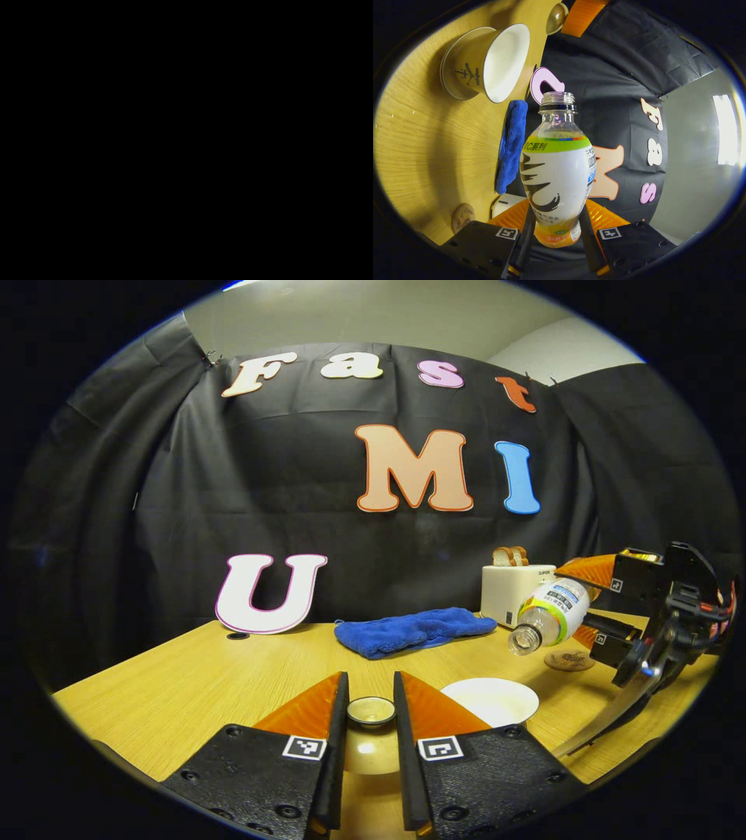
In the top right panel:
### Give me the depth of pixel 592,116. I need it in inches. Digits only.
31.0

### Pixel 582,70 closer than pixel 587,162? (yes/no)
no

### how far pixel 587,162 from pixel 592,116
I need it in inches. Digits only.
29.9

